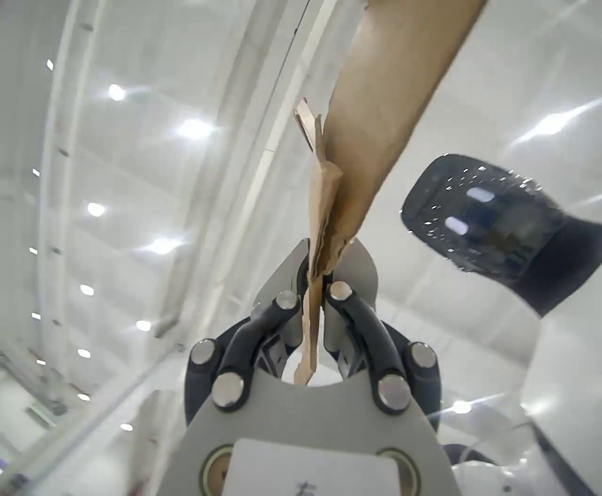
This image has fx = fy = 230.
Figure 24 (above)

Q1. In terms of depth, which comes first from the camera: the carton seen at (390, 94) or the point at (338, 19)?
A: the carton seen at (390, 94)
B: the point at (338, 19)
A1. A: the carton seen at (390, 94)

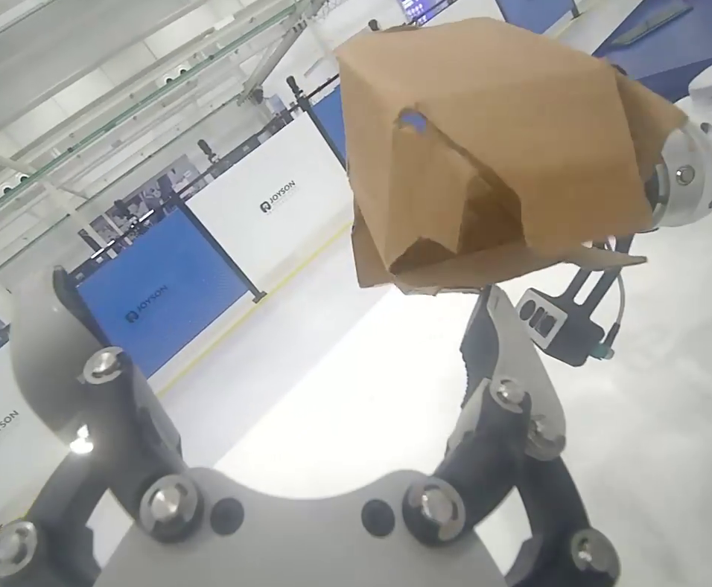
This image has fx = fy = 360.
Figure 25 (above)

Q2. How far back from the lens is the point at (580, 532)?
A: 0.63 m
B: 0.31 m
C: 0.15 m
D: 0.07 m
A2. D: 0.07 m

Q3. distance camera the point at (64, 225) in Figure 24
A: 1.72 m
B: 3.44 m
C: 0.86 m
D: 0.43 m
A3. B: 3.44 m

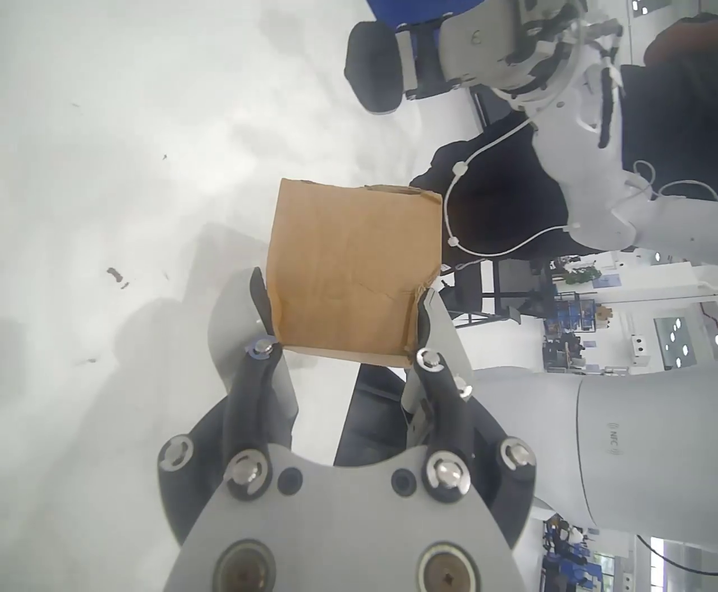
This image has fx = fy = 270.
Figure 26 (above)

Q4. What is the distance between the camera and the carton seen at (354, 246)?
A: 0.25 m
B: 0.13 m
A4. B: 0.13 m

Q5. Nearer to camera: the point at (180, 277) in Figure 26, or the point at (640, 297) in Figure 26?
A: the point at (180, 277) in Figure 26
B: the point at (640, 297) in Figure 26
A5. A: the point at (180, 277) in Figure 26

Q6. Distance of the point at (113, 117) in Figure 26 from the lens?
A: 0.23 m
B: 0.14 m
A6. B: 0.14 m

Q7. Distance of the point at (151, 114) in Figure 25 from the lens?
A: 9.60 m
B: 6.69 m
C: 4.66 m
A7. C: 4.66 m

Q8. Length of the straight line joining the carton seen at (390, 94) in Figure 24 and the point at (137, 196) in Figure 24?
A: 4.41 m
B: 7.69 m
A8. A: 4.41 m

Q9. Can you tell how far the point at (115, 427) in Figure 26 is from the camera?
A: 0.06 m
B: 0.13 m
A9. B: 0.13 m

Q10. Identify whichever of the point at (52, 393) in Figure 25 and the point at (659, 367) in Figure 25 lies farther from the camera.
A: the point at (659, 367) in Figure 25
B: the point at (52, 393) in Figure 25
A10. A: the point at (659, 367) in Figure 25

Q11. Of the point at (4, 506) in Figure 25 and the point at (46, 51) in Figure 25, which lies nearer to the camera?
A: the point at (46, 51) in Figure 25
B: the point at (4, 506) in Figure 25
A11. B: the point at (4, 506) in Figure 25

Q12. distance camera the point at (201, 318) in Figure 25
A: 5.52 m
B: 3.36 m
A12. B: 3.36 m

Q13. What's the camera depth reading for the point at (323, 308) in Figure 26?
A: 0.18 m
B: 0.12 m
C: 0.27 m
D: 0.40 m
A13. B: 0.12 m

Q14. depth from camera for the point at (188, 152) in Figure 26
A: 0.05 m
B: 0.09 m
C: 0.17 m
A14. C: 0.17 m

